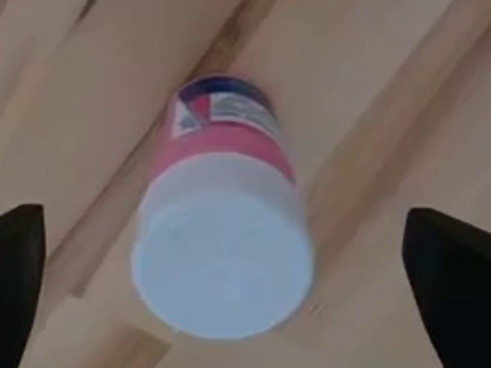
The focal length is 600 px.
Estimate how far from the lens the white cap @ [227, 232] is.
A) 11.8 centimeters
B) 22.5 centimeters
A
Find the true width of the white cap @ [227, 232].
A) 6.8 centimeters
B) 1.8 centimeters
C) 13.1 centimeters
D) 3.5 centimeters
D
